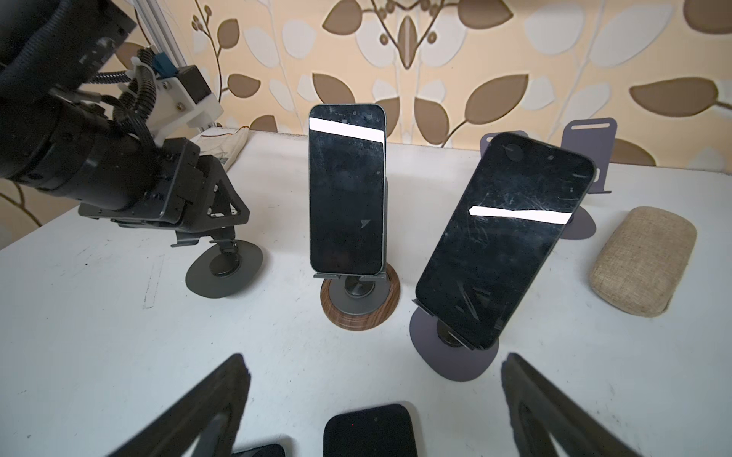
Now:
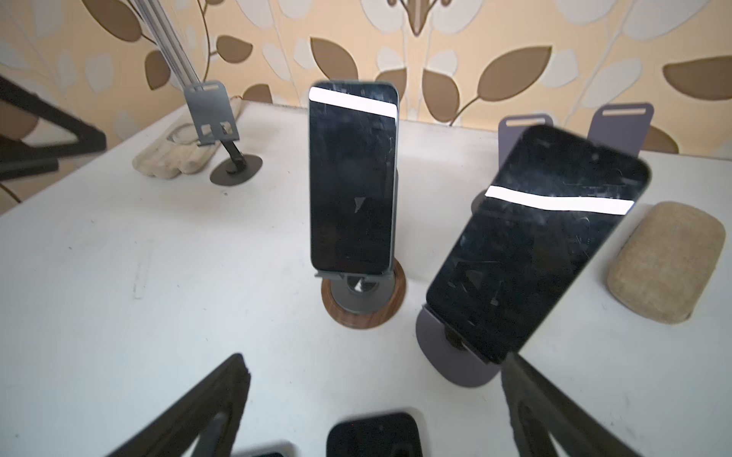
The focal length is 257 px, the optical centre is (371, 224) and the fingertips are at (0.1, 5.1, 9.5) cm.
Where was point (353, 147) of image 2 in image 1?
[347, 159]
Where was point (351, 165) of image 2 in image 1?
[345, 175]
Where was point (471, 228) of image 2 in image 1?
[452, 225]
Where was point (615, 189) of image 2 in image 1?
[569, 183]
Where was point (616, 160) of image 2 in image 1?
[567, 159]
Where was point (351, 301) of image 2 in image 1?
[348, 304]
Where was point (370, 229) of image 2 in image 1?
[363, 232]
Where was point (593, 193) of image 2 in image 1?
[551, 188]
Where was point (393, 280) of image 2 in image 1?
[387, 282]
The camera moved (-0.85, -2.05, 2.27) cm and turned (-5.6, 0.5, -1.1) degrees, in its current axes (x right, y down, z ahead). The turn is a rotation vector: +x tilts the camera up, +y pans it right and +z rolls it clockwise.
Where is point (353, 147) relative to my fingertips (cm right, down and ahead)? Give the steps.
Same point in image 1: (347, 159)
Lens distortion: small
Without the rotation = (347, 159) rotated by (5.6, -0.5, 1.1) degrees = (346, 131)
Disparity in y = 131 - 147 = -16 px
Pixels from centre = 131 - 224 = -93 px
Depth = (focal length * move down - pixels from centre * move ahead) / disparity = (257 * (-2.05) - (-93) * 2.27) / (-16) = (-526.85 - (-211.11)) / (-16) = -315.74 / (-16) = 19.7 cm
Right of the camera ≈ -1.4 cm
Down from the camera ≈ -5.5 cm
Offset = (right, down, depth) - fingertips = (-1.4, -5.5, 19.7) - (0.1, 5.1, 9.5) = (-1.5, -10.6, 10.2) cm
Between the fingers? no
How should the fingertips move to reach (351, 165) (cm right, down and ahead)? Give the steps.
Same point in image 1: (345, 175)
Lens distortion: small
Without the rotation = (345, 175) rotated by (5.6, -0.5, 1.1) degrees = (343, 148)
Disparity in y = 148 - 165 = -17 px
Pixels from centre = 148 - 224 = -76 px
Depth = (focal length * move down - pixels from centre * move ahead) / disparity = (257 * (-2.05) - (-76) * 2.27) / (-17) = (-526.85 - (-172.52)) / (-17) = -354.33 / (-17) = 20.8 cm
Right of the camera ≈ -1.6 cm
Down from the camera ≈ -4.5 cm
Offset = (right, down, depth) - fingertips = (-1.6, -4.5, 20.8) - (0.1, 5.1, 9.5) = (-1.7, -9.6, 11.3) cm
Between the fingers? no
